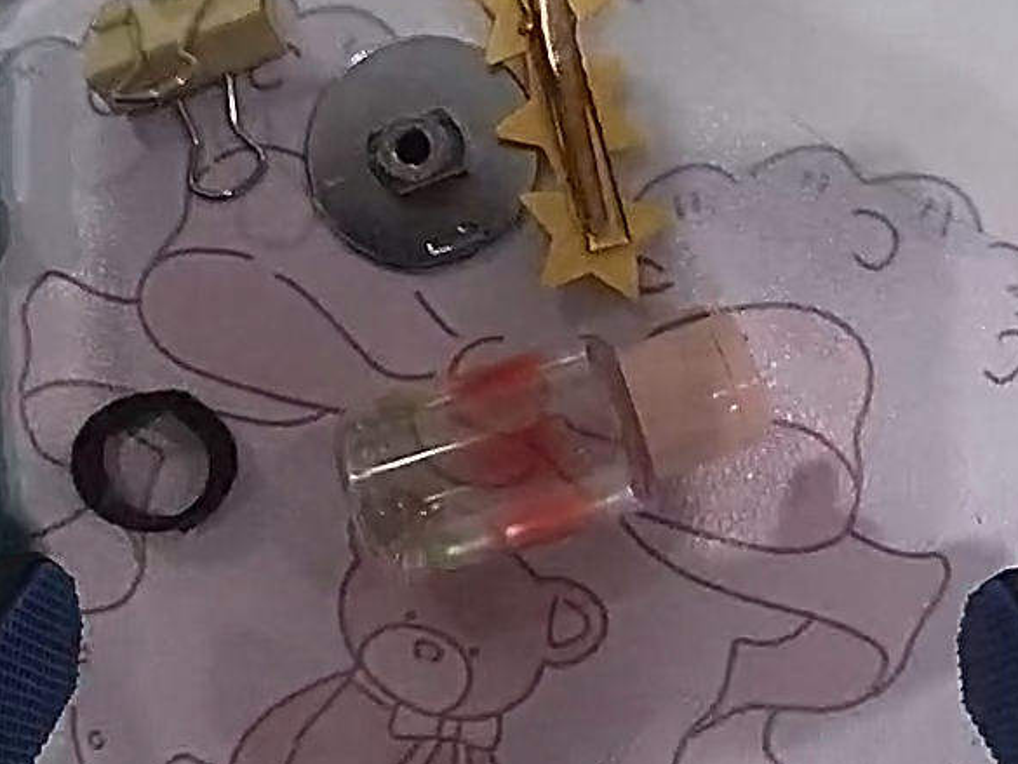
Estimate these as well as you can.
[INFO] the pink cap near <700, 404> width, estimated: 0.021 m
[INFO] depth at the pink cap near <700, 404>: 0.167 m
